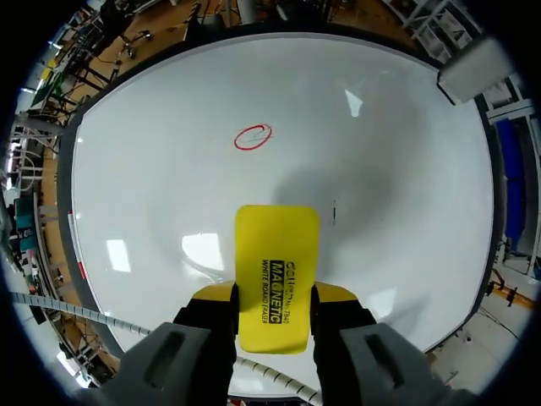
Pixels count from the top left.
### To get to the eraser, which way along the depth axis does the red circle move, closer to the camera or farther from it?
closer

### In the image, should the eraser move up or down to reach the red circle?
up

